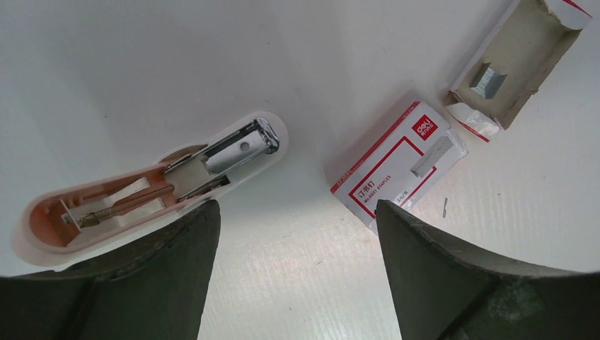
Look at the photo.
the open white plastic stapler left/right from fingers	73 mm left
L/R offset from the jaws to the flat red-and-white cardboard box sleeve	53 mm right
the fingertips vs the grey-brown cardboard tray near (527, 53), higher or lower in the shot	lower
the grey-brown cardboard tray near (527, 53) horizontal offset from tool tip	127 mm right
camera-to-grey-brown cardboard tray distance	167 mm
